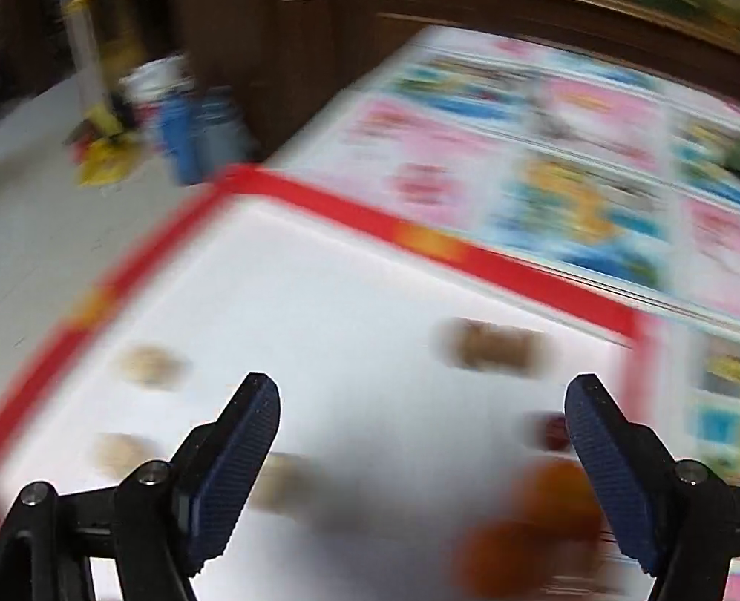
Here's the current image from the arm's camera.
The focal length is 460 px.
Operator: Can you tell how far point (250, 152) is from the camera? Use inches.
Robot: 57.7
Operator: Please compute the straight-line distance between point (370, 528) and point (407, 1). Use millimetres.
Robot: 1254
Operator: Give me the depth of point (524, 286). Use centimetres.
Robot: 22.8
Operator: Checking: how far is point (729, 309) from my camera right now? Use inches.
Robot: 9.0
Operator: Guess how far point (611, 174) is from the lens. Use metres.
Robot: 0.320
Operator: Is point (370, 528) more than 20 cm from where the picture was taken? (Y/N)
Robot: N.
